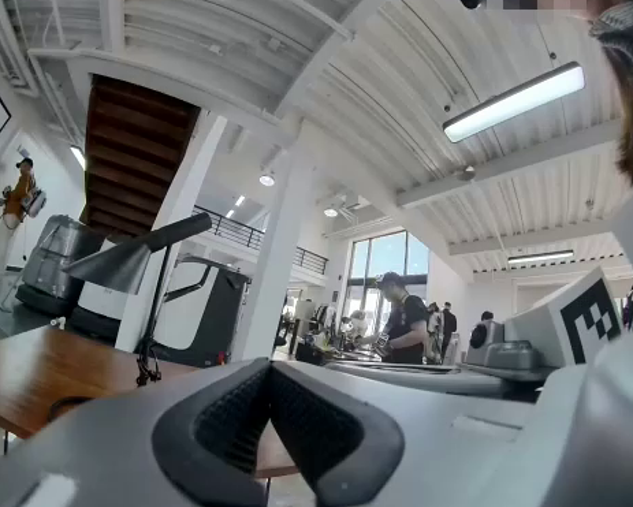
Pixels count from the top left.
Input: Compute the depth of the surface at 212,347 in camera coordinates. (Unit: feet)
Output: 4.9 feet
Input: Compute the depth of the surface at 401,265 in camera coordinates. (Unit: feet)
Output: 22.7 feet
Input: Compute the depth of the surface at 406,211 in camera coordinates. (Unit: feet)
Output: 9.7 feet
